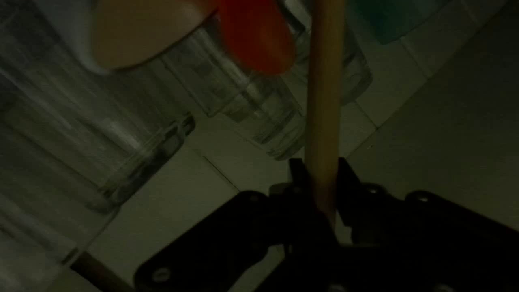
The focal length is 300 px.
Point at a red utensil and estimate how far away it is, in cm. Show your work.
Pixel: (259, 36)
Edges: (222, 37), (291, 37)
Apparent span = 291 − 222 = 69 px
True span ≈ 3.1 cm
Depth = focal length × true span / apparent span = 300 × 3.1 / 69 = 13.5 cm
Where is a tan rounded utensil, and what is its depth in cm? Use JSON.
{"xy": [150, 32], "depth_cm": 10.5}
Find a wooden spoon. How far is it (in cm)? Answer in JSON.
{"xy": [325, 81], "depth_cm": 14.4}
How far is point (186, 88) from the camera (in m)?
0.266
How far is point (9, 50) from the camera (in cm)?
14.8
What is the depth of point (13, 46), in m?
0.150
